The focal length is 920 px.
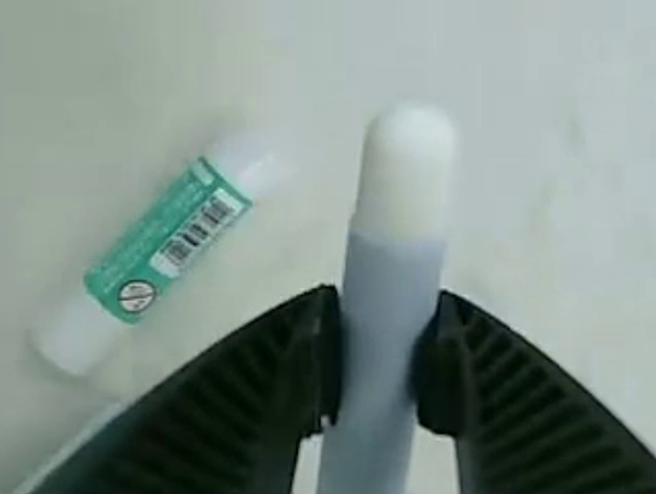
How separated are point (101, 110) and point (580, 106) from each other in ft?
0.445

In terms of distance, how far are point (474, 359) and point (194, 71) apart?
0.550ft

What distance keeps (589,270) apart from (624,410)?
1.54 inches

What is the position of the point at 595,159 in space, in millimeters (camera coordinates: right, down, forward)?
(73, -24, 248)

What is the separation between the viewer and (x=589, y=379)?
0.253 m

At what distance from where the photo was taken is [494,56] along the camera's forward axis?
251 millimetres

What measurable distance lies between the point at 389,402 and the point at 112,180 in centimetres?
15.6

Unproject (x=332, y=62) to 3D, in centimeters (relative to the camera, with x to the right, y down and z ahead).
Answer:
(0.1, -5.2, 25.8)

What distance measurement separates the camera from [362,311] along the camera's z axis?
135mm

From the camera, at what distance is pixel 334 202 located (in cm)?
26.1

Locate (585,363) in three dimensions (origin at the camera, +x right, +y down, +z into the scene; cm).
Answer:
(7.1, 3.2, 25.3)

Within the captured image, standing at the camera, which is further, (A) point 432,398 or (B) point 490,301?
(B) point 490,301

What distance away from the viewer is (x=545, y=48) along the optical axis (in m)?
0.248

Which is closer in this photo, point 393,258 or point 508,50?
point 393,258

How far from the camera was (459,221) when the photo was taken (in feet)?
0.839

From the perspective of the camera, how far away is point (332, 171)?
10.25 inches

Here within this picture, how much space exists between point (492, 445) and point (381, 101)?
16.4 centimetres

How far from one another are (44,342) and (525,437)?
0.654 ft

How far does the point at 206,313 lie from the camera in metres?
0.269

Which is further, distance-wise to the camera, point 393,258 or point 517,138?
point 517,138

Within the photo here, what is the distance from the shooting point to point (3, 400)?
0.918ft
